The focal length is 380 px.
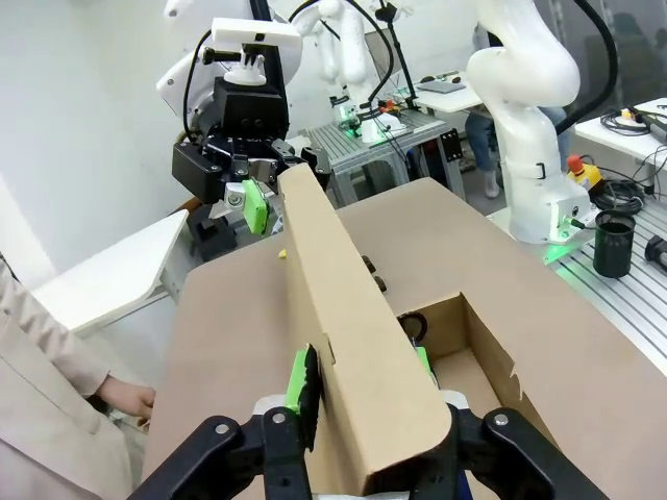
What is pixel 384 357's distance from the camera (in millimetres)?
109

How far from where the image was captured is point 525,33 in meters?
0.489

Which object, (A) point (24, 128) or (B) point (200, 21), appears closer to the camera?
(B) point (200, 21)

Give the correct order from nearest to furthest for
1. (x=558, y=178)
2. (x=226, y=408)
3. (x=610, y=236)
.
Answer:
(x=226, y=408) < (x=610, y=236) < (x=558, y=178)

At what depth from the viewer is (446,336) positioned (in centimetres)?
38.4

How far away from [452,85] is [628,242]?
5.794 ft

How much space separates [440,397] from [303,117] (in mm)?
3167

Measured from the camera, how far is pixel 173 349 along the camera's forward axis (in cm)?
58.6

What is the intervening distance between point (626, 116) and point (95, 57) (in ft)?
10.811

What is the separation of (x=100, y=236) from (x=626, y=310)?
2210mm

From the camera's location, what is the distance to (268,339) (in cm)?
53.3

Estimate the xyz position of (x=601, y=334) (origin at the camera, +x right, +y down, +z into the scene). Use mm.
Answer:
(295, 87, 339)

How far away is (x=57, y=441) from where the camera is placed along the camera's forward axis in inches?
12.37

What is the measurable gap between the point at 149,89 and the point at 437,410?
321.8cm

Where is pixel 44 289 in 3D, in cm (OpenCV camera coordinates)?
(-116.8, 13.1, 120.0)

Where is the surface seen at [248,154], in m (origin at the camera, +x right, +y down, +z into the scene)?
(-0.072, -0.084, 0.301)

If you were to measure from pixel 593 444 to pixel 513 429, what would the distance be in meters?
0.268

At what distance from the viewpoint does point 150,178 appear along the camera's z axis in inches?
110.55

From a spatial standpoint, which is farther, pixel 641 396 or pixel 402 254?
pixel 402 254

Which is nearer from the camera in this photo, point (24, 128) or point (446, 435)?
point (446, 435)

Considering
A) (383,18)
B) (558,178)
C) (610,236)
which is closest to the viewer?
(610,236)

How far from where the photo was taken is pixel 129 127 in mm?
2648

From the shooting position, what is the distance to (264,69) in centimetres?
31.6
